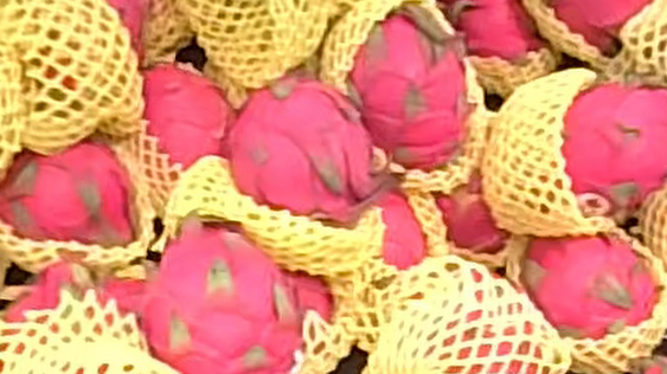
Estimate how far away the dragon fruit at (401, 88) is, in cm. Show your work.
Edges: (411, 5), (411, 169)
Real span ≈ 10.9 cm
Span in the image = 169 − 5 = 164 px
Focal length ≈ 910 px
Distance from the camera = focal length × real span ÷ span in the image = 910 × 10.9 ÷ 164 = 60.5 cm
